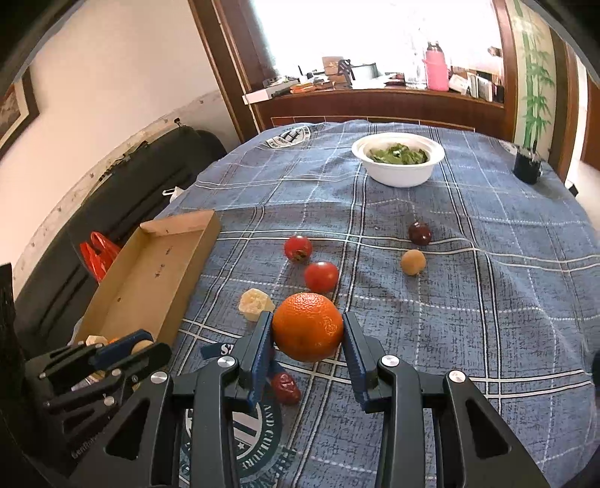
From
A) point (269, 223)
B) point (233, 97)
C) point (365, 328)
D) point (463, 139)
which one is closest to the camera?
point (365, 328)

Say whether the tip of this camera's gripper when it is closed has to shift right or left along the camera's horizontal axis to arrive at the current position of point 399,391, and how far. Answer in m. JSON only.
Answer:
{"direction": "right", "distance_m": 0.028}

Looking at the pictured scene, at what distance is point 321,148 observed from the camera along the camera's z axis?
48.8 centimetres

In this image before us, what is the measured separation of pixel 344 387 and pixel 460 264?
0.176m

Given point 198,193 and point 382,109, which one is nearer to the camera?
point 198,193

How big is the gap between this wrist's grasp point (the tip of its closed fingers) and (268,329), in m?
0.034

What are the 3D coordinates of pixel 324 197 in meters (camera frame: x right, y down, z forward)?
(0.029, -0.094, 0.348)

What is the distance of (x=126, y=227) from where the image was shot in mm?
919

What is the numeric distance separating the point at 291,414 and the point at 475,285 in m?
0.217

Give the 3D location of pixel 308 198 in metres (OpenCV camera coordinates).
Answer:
(0.004, -0.094, 0.353)

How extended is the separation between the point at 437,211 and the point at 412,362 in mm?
209

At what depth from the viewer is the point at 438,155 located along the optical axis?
11.11 inches

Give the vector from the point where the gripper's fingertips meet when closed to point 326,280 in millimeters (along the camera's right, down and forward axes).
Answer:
(18, -15, 95)

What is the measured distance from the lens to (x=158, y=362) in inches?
4.96

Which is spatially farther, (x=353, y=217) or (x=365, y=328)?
(x=353, y=217)

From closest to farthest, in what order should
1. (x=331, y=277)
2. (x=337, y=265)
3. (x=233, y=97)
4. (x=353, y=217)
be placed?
(x=331, y=277)
(x=337, y=265)
(x=353, y=217)
(x=233, y=97)

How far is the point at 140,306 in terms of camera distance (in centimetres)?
27.8

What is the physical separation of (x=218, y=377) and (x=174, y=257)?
33.1 centimetres

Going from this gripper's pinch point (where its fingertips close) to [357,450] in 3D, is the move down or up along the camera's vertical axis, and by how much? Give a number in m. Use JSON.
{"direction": "down", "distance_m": 0.109}

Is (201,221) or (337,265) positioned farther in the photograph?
(201,221)

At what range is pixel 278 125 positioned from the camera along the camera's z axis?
3.537ft

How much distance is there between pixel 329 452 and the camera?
0.131m

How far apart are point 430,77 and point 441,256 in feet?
2.266

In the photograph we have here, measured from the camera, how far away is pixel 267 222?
340 millimetres

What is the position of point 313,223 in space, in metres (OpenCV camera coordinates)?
(0.010, -0.048, 0.316)

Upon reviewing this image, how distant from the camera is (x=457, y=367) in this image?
0.147 metres

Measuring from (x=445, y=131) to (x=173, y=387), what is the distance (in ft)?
2.072
